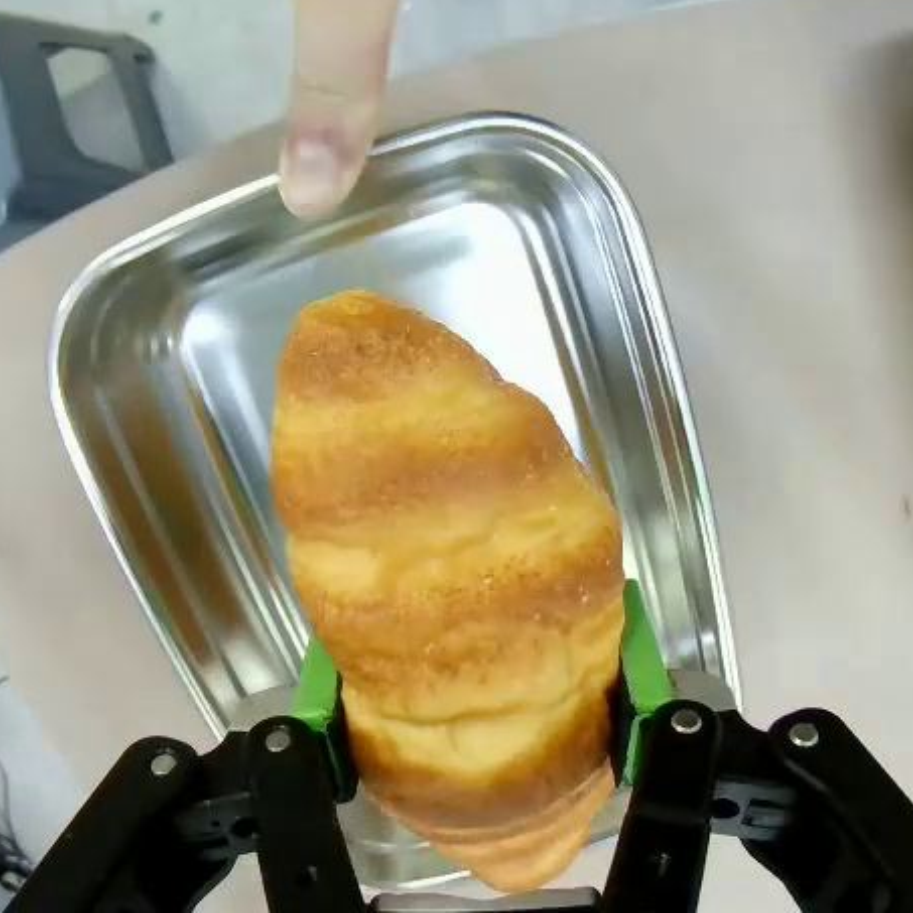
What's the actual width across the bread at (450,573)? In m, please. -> 0.054m
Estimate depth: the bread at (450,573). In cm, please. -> 11.1cm
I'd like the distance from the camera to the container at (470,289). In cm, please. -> 19.3cm
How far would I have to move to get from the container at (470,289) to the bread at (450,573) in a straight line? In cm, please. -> 10.3cm
